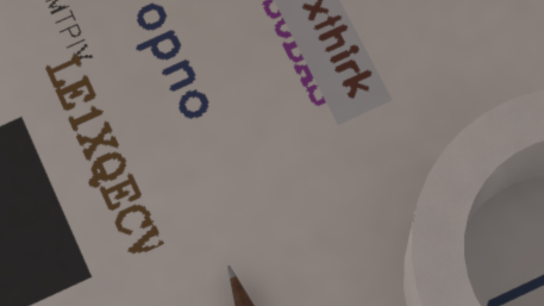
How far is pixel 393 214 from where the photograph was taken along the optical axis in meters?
0.54

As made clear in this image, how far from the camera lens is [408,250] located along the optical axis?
501mm

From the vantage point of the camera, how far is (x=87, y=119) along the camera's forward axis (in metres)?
0.55

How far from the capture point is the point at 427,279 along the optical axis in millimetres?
480

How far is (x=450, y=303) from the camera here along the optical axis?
18.82 inches

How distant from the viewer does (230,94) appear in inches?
21.68

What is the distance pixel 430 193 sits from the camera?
488 mm
